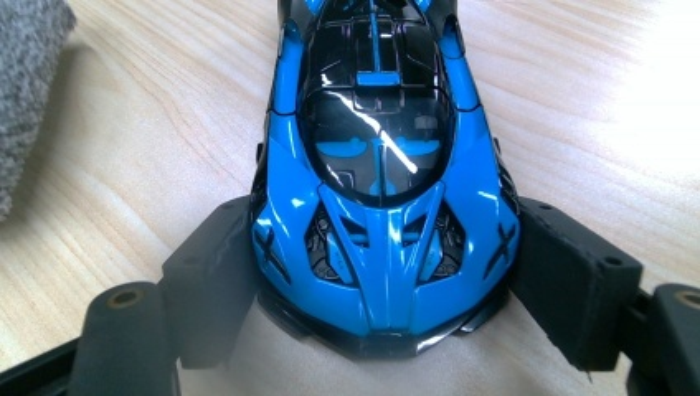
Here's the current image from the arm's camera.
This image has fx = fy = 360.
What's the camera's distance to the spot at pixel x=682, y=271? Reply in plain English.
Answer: 104 mm or so.
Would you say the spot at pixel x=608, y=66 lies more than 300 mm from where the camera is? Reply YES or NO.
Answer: NO
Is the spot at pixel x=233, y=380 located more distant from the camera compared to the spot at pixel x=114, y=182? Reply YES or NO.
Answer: NO
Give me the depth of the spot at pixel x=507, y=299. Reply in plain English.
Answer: 95 mm, roughly.
